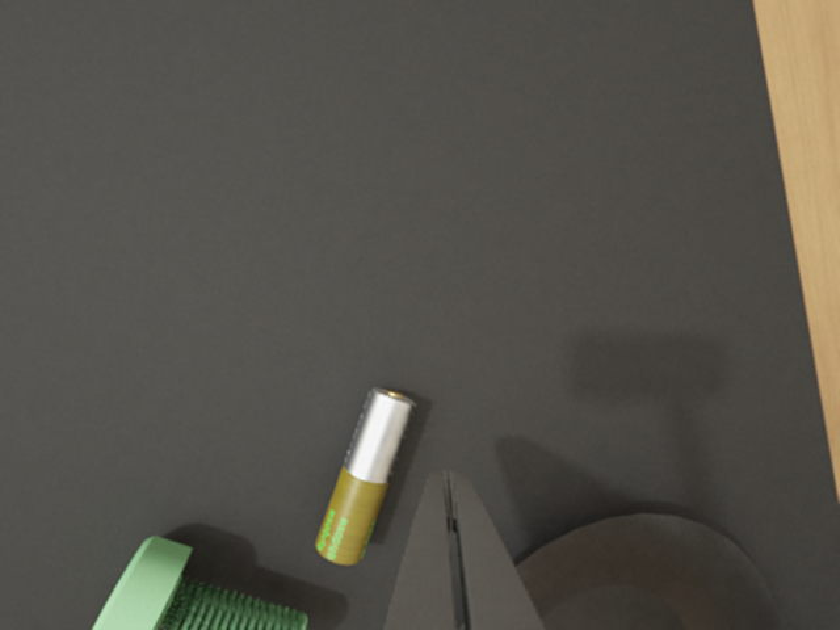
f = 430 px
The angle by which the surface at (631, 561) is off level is 20 deg.
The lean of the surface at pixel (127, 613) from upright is 70 deg.
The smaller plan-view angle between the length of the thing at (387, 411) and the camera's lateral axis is 70 deg.
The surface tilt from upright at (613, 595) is 90 deg.
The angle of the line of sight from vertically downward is 14 deg.
